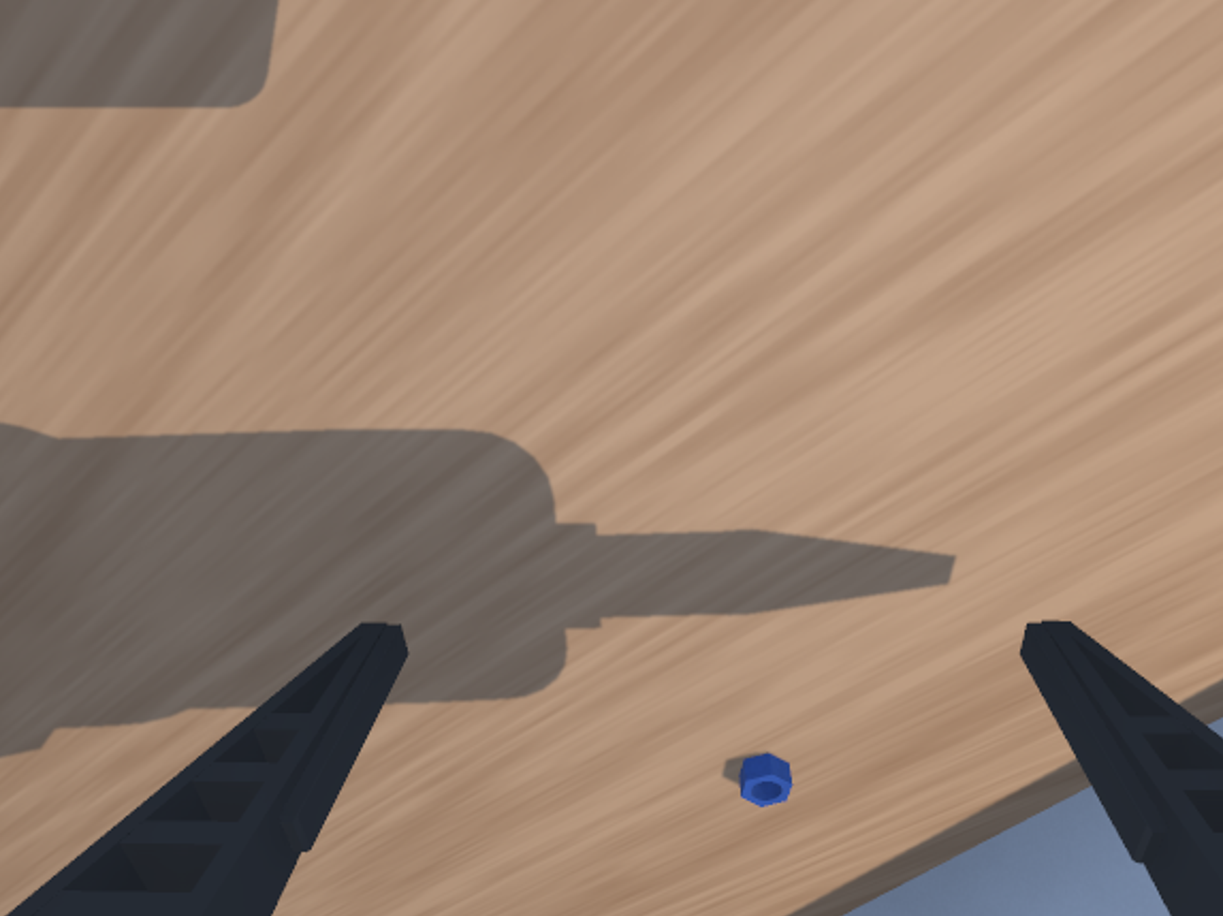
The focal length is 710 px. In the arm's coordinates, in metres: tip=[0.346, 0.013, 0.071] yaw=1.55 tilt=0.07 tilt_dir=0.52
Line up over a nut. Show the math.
Nut: at (765, 771)
Spot straight below the gripper: (703, 573)
Gap right in the image ≈ 0.012 m
Gap up in the image ≈ -0.049 m
Image right, in the arm's axes = (cos(yaw), sin(yaw)) = (cos(1.55), sin(1.55)) = (0.021, 1.000)
Image up, in the arm's axes = (-sin(yaw), cos(yaw)) = (-1.000, 0.021)
Move = gap right × image right + gap up × image up = 0.012 × (0.021, 1.000) + (-0.049) × (-1.000, 0.021) = (0.049, 0.011) m
Goal = tip + move = (0.346, 0.013) + (0.049, 0.011) = (0.395, 0.024) m
Length of the move = √(0.049² + 0.011²) = 0.050 m
Lined up before moving (within 0.02 m)? 0.050 ≥ 0.02, so no
